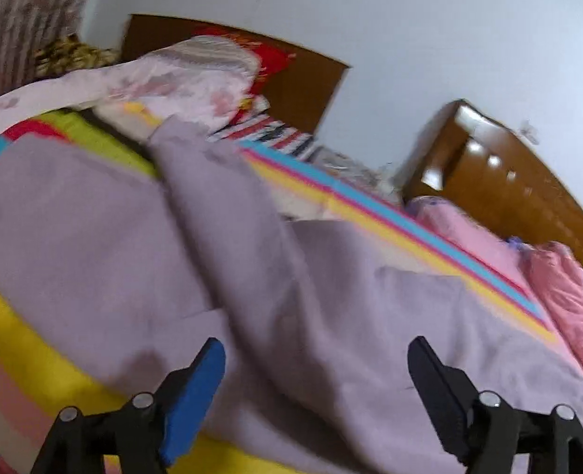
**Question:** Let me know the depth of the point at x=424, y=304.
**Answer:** ~29.4 cm

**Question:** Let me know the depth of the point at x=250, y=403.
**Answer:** ~14.9 cm

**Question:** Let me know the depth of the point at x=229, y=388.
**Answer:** ~15.3 cm

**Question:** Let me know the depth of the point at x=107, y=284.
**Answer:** ~17.4 cm

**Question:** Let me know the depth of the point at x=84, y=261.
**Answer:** ~17.7 cm

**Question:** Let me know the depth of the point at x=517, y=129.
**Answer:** ~125.3 cm

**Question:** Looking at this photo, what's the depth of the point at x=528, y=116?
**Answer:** ~119.5 cm

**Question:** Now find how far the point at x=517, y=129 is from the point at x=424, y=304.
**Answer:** ~169.8 cm

